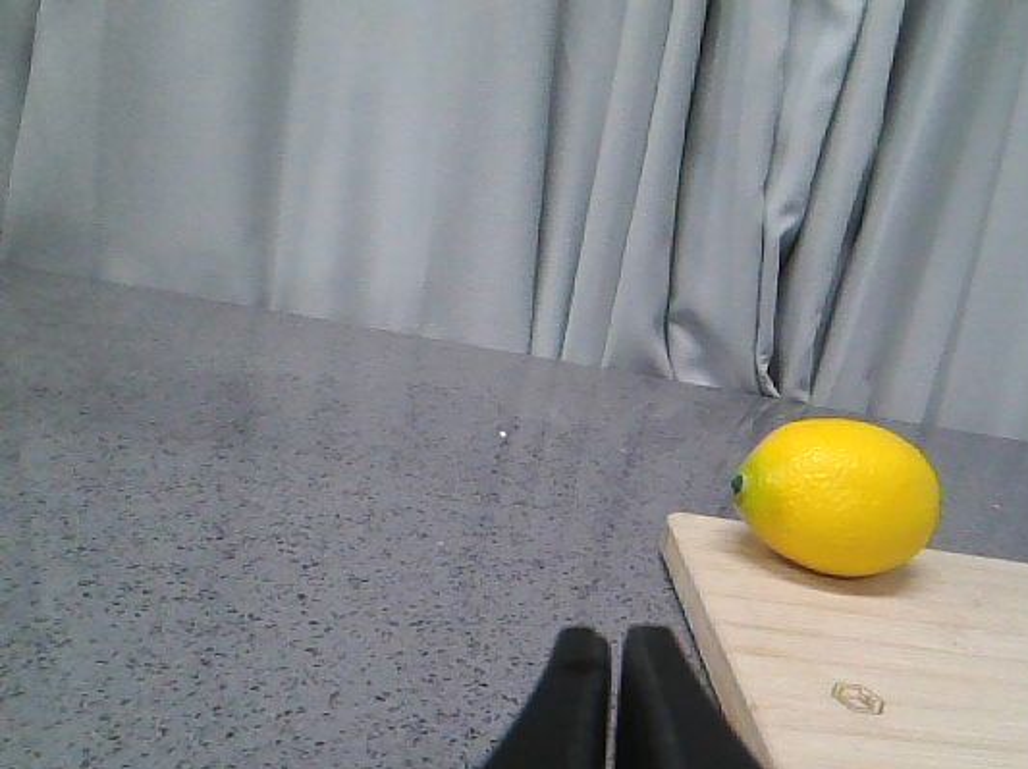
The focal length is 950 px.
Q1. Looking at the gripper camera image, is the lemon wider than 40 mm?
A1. yes

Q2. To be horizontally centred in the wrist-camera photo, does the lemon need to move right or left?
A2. left

